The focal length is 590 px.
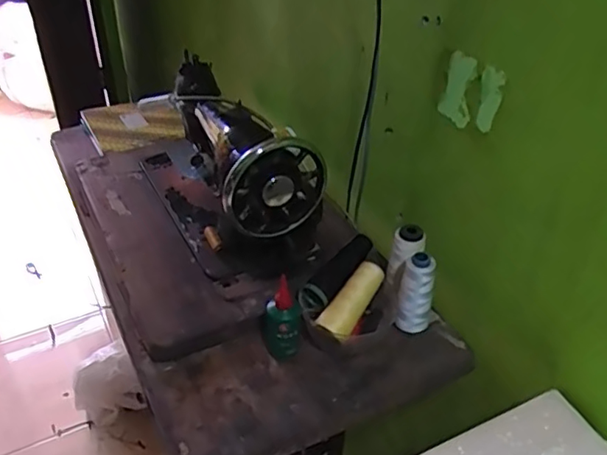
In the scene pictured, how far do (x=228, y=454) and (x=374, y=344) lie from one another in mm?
225

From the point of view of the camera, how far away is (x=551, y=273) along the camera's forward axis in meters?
0.69

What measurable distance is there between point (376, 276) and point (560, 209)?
23.4 centimetres

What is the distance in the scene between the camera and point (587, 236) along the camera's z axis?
0.62 meters

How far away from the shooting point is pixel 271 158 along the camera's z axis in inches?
28.04

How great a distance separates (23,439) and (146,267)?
3.131ft

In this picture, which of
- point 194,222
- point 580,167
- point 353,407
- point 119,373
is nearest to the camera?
point 580,167

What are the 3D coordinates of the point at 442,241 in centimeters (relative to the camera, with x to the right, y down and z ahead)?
(19.9, 2.1, 85.9)

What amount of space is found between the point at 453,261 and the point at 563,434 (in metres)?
0.28

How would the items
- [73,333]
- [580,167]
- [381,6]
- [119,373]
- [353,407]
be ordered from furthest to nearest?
[73,333], [119,373], [381,6], [353,407], [580,167]

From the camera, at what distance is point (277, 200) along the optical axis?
2.470 feet

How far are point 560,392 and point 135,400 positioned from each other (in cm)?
110.2

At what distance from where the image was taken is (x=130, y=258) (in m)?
0.85

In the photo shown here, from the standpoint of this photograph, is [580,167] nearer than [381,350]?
Yes

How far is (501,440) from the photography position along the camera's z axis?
63.2 cm

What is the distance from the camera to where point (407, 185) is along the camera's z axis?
34.72 inches

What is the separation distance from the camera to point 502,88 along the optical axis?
67.1cm

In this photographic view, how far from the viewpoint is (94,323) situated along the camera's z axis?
190.2 centimetres

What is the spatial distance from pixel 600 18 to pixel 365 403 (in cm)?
47.2

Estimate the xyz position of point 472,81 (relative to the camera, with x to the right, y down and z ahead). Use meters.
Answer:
(0.196, -0.170, 0.697)

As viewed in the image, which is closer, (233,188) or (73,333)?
(233,188)

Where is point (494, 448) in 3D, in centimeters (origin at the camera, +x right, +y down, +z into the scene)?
(19.9, 23.0, 62.5)

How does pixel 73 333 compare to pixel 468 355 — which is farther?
pixel 73 333
